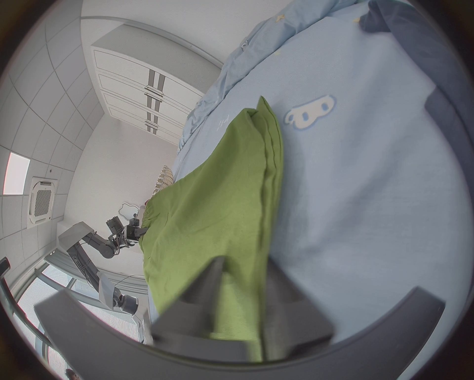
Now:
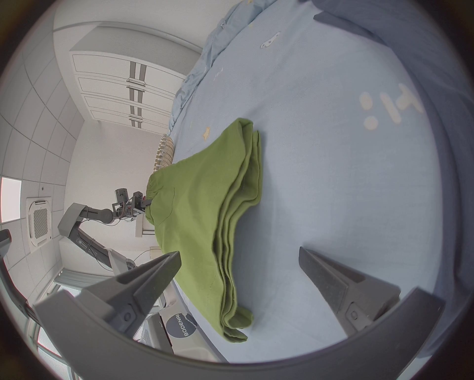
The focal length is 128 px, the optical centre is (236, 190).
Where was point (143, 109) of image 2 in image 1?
[159, 118]
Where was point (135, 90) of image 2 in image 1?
[153, 99]
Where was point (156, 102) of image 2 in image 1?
[172, 113]
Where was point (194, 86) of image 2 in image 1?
[205, 115]
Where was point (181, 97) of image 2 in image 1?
[192, 121]
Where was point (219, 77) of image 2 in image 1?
[221, 131]
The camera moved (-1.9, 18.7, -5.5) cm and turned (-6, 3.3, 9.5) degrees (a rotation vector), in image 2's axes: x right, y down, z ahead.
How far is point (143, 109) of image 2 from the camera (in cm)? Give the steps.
Same point in image 1: (159, 118)
Lens distortion: too large to triangulate
Depth by eye ≈ 143.3 cm
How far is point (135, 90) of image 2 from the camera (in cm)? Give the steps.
Same point in image 1: (153, 99)
Lens distortion: too large to triangulate
Depth by eye ≈ 105.9 cm
